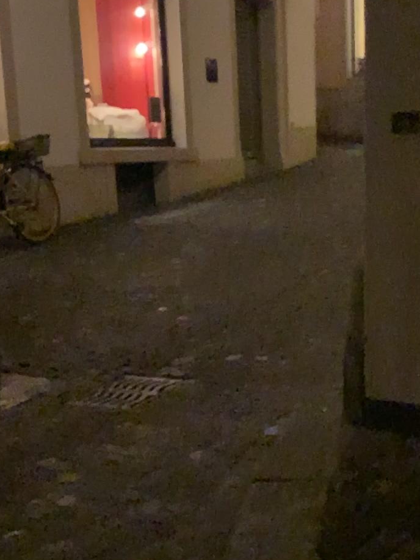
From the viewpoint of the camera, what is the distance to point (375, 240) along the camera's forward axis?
3604 mm

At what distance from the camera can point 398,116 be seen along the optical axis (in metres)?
3.48

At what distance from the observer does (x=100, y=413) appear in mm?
4348

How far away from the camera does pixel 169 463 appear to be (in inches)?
142

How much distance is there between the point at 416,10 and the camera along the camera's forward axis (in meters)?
3.39

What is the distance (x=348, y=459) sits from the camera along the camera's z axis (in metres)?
3.38

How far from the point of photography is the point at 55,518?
3218mm
